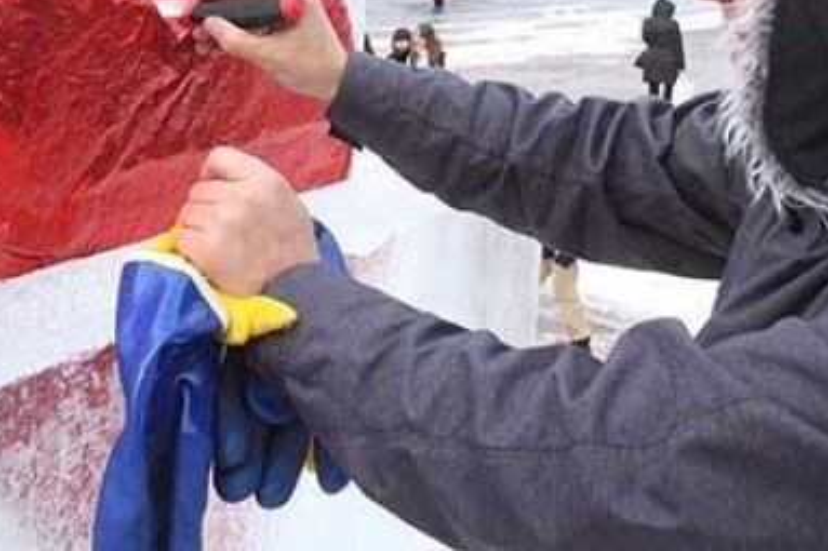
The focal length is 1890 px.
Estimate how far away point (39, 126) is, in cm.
195.6
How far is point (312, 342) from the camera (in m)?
1.354
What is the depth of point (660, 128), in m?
1.723
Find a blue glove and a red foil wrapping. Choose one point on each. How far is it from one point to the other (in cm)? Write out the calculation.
Blue glove: pixel (266, 426), depth: about 150.5 cm
Red foil wrapping: pixel (20, 119), depth: about 192.8 cm
Offset across the image: about 34.2 cm
Depth offset = 192.8 - 150.5 = 42.3 cm
Straight-line distance = sqrt(offset across the image^2 + depth offset^2) = sqrt(34.2^2 + 42.3^2) = 54.4 cm
